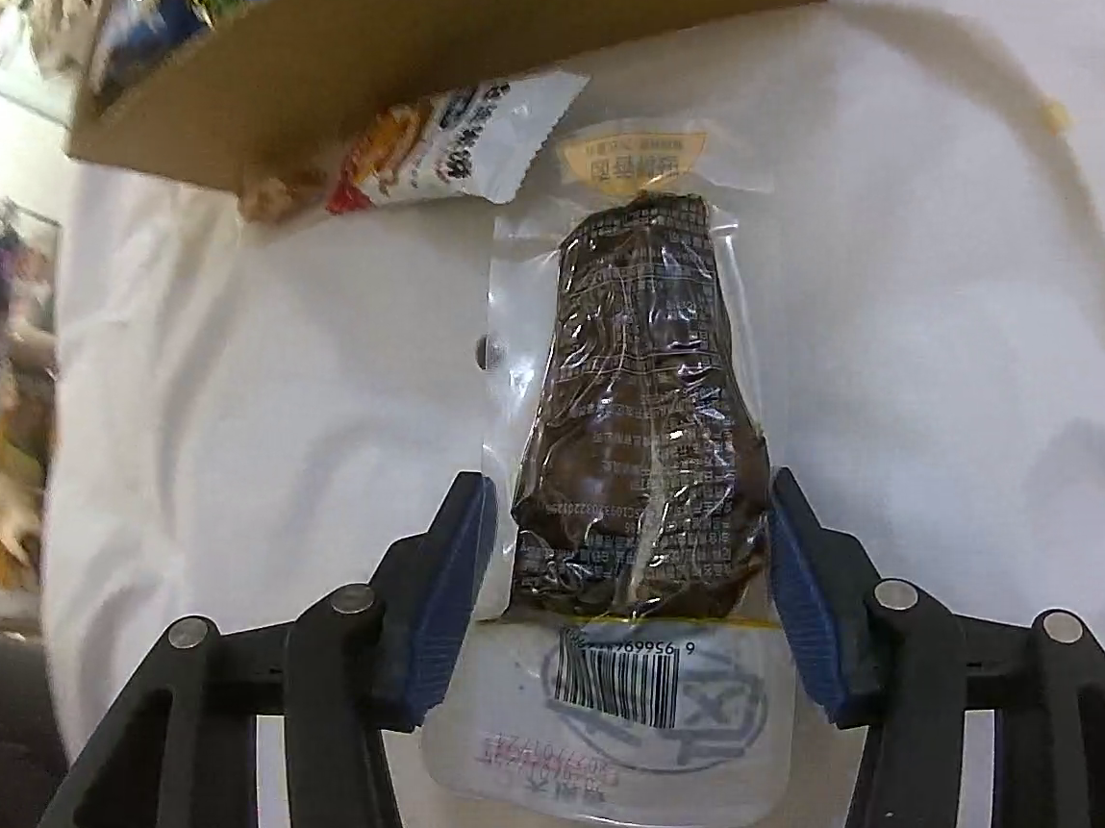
Would a 6 cm slot accommodate the vacuum-sealed dark snack pouch located at column 639, row 425 widthwise? True or false? True
So how far away from us is the vacuum-sealed dark snack pouch located at column 639, row 425 in this picture in centimeters? Roughly 11.2 cm
